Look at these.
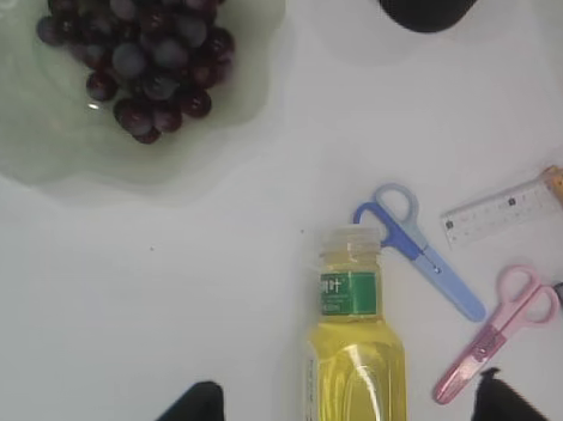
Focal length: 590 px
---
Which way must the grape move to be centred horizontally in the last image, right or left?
right

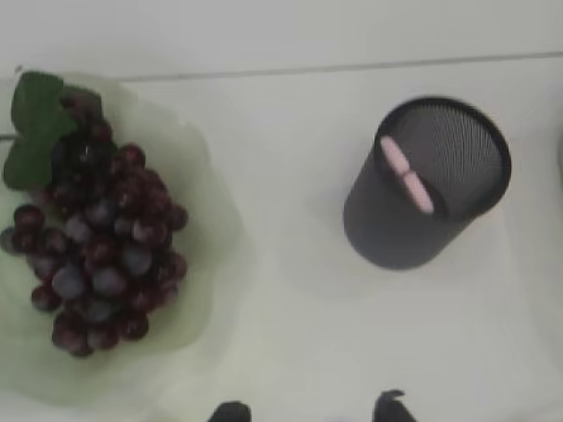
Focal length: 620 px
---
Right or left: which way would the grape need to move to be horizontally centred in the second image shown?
right

